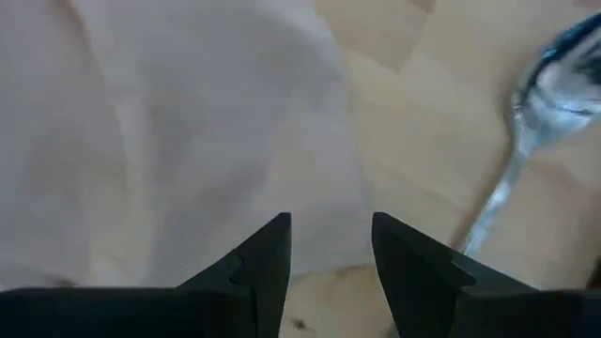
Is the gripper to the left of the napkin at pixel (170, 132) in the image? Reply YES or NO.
NO
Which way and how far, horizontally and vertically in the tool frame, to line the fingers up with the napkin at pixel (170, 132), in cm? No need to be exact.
left 7 cm, up 2 cm
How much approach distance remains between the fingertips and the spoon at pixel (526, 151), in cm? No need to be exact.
4 cm
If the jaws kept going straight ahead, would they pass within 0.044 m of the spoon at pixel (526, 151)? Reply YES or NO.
NO
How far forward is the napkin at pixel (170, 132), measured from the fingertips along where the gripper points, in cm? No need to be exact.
5 cm
